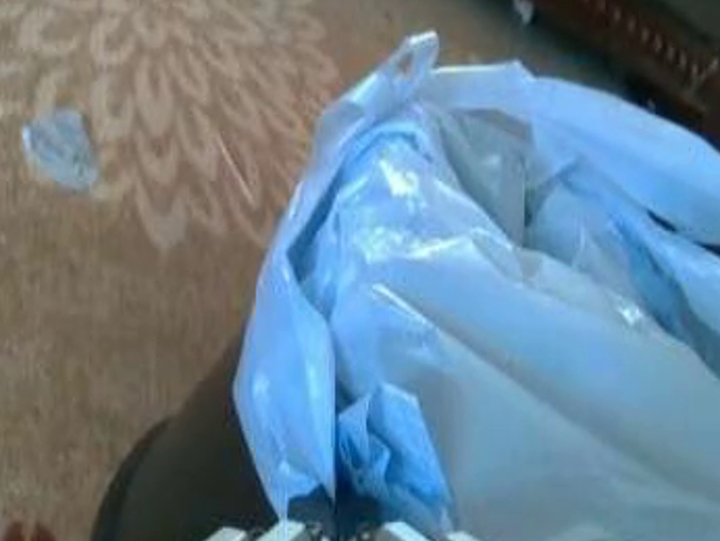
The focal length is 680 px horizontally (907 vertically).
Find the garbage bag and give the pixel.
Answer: 560,367
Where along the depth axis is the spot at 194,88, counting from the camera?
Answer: approximately 0.615 metres
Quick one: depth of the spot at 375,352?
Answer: approximately 0.203 metres
